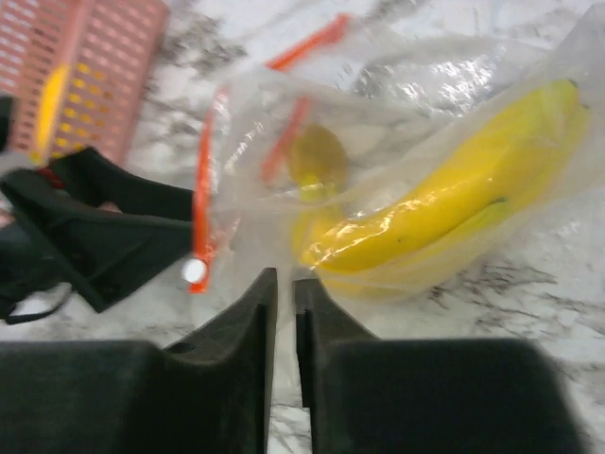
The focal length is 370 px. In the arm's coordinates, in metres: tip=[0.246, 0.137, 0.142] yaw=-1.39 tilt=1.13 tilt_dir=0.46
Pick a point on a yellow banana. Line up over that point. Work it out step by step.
Yellow banana: at (454, 203)
Where the gripper would land: (385, 281)
Offset right in the picture ≈ 0.056 m
Offset up in the picture ≈ 0.034 m
Picture right, in the arm's axes = (cos(yaw), sin(yaw)) = (cos(-1.39), sin(-1.39)) = (0.180, -0.984)
Picture up, in the arm's axes = (-sin(yaw), cos(yaw)) = (0.984, 0.180)
Move = offset right · picture right + offset up · picture up = 0.056 · (0.180, -0.984) + 0.034 · (0.984, 0.180) = (0.044, -0.049) m
Target = tip + move = (0.246, 0.137) + (0.044, -0.049) = (0.290, 0.088) m
Distance to move = √(0.044² + (-0.049)²) = 0.066 m
Lined up already (within 0.02 m)? 0.066 ≥ 0.02, so no
